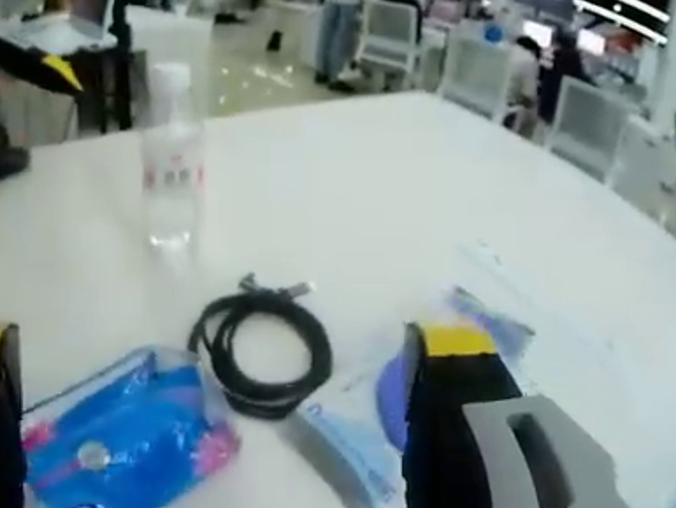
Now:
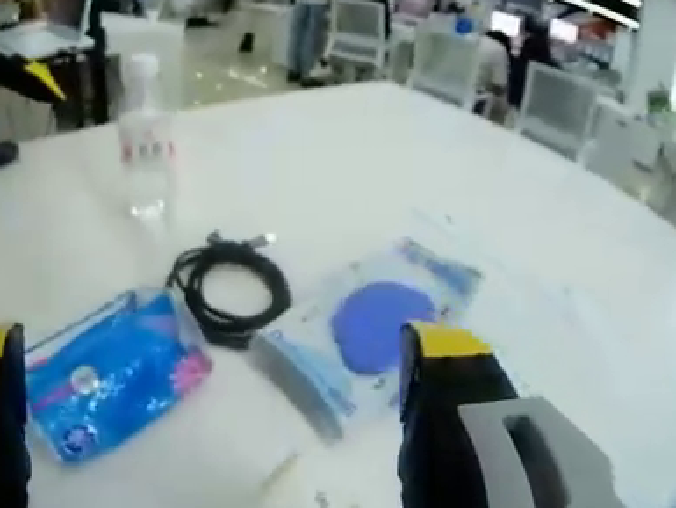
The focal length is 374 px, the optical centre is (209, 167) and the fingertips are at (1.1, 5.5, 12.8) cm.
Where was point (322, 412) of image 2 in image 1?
[360, 498]
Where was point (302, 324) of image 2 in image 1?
[344, 394]
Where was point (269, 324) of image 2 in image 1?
[307, 397]
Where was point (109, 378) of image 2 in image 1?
[122, 454]
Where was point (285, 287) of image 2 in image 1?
[326, 346]
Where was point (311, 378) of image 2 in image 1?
[351, 461]
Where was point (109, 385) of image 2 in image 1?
[122, 461]
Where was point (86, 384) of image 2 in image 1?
[96, 460]
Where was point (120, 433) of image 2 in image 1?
out of view
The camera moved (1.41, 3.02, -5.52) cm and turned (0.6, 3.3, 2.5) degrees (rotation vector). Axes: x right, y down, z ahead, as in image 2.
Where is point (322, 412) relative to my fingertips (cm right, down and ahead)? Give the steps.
Match in image 1: (360, 498)
Lens distortion: too large to triangulate
Depth by eye ≈ 19.9 cm
Right of the camera ≈ 7.4 cm
Down from the camera ≈ 16.1 cm
Offset = (right, down, depth) - fingertips = (7.4, 16.1, 19.9) - (1.1, 5.5, 12.8) = (6.3, 10.6, 7.1) cm
Would closing now pinch that exact spot? no
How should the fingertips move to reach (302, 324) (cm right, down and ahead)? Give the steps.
Match in image 1: (344, 394)
Lens distortion: too large to triangulate
Depth by eye ≈ 27.0 cm
Right of the camera ≈ 7.3 cm
Down from the camera ≈ 12.4 cm
Offset = (right, down, depth) - fingertips = (7.3, 12.4, 27.0) - (1.1, 5.5, 12.8) = (6.2, 6.9, 14.2) cm
Would closing now pinch that exact spot? no
